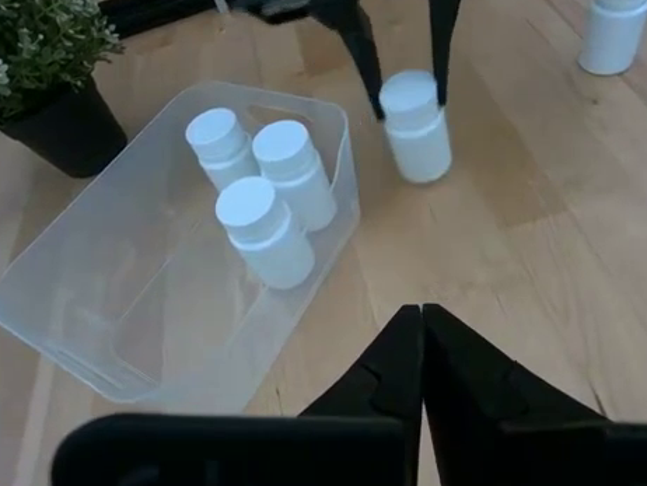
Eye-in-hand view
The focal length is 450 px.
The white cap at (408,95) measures 1.3 inches across.
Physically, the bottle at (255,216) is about 3.0 inches in length.
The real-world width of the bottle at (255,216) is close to 1.5 inches.
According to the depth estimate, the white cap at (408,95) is 10.9 inches from the camera.
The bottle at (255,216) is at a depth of 9.7 inches.
